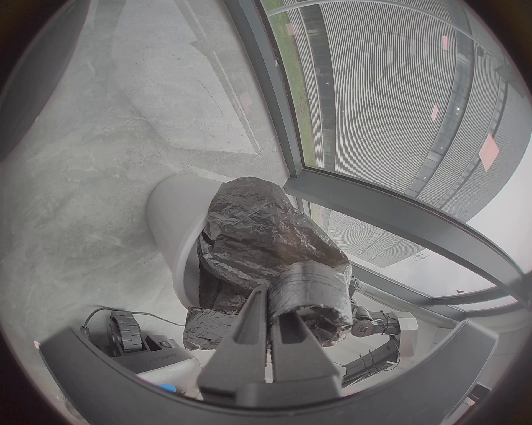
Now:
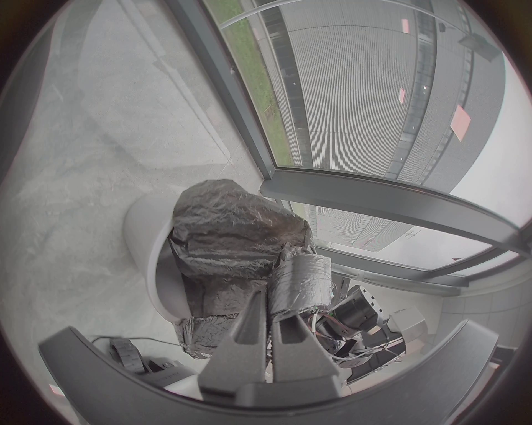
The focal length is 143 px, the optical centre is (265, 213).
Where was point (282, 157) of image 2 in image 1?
[306, 156]
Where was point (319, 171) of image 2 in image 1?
[344, 177]
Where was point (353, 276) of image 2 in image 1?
[356, 288]
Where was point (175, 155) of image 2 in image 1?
[209, 138]
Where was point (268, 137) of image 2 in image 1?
[300, 135]
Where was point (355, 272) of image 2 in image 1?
[358, 283]
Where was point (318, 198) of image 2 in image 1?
[339, 204]
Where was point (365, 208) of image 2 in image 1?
[383, 222]
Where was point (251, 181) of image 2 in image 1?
[277, 176]
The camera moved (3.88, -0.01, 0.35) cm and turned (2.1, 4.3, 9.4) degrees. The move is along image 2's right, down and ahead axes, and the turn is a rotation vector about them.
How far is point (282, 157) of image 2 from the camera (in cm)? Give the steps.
Same point in image 1: (306, 156)
Lens distortion: small
Corrected for the turn = (306, 156) rotated by (-2.1, -4.3, -9.4) degrees = (285, 158)
Parallax in x = 285 - 282 = 3 px, too small to triangulate
Depth by eye: about 68.5 cm
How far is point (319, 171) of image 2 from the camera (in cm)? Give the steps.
Same point in image 1: (344, 177)
Lens distortion: too large to triangulate
Depth by eye: about 66.5 cm
